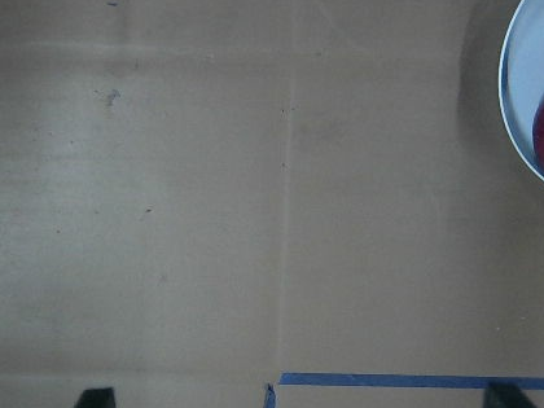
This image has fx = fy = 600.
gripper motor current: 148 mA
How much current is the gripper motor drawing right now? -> 148 mA
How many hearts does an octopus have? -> An octopus has three hearts.
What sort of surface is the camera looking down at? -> It's a flat, brown surface that looks like cardboard, with faint creases and scuffs.
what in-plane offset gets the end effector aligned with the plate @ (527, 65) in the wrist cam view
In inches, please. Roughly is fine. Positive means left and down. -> [-7, -4]
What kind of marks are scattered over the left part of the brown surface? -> small dark specks
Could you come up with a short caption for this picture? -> A mostly empty robot workspace
